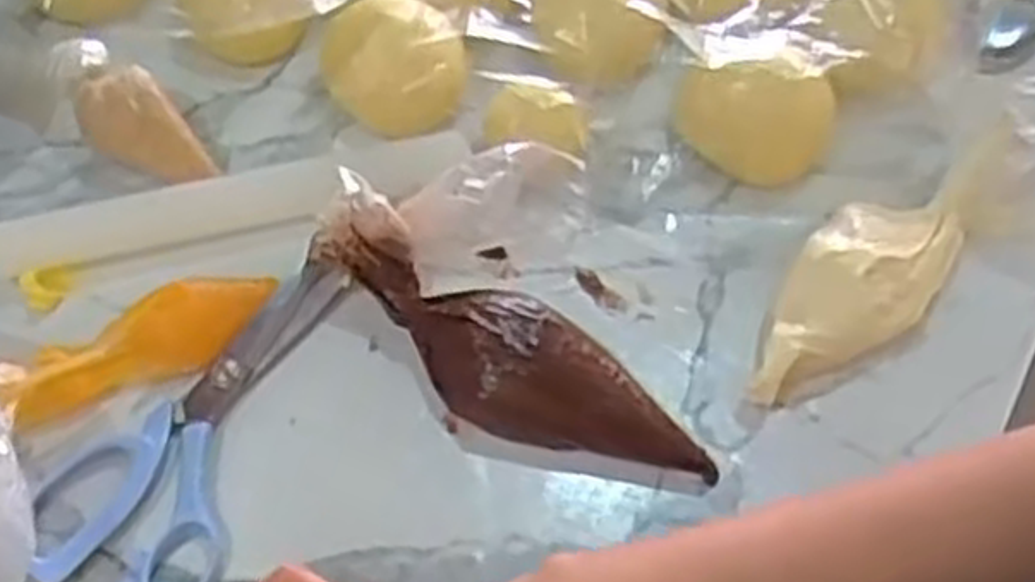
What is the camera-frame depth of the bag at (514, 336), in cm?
53.5
